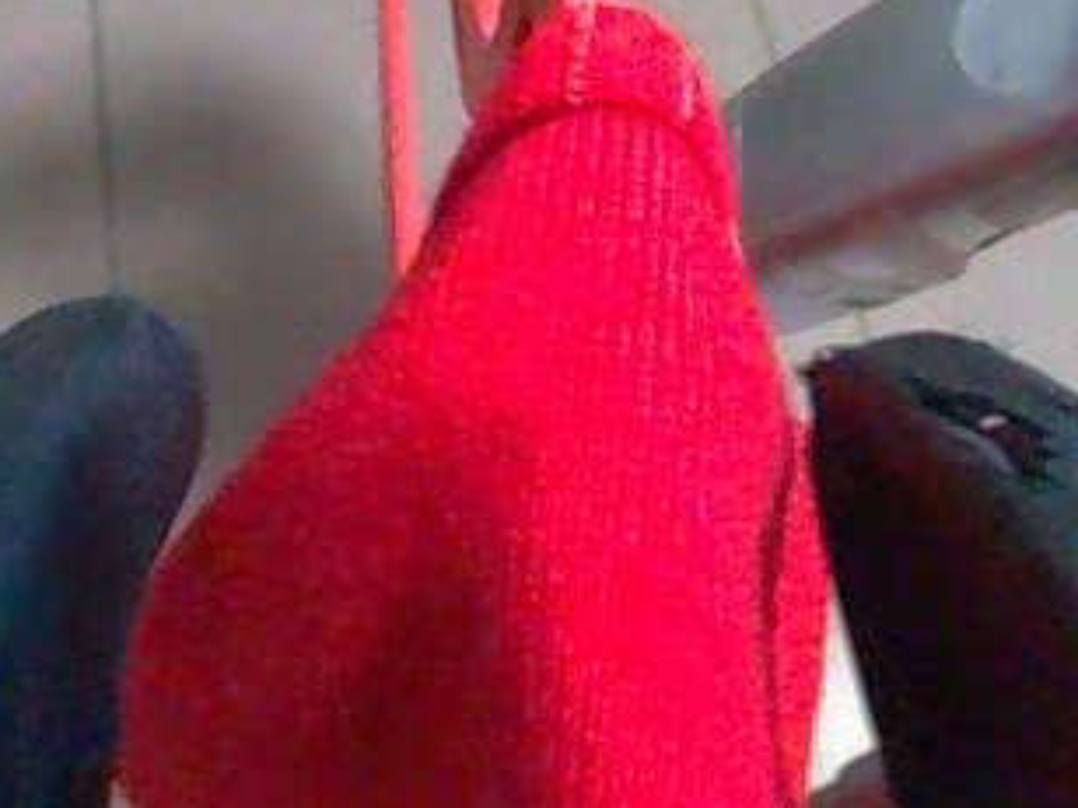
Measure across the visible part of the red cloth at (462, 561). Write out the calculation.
Real size ≈ 4.5 cm
Opposite edges: (160, 570), (818, 552)
Apparent size = sqrt((818 - 160)^2 + (570 - 552)^2) = 658 px
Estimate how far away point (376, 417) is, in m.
0.089
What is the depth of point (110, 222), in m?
1.036
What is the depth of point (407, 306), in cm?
9.6
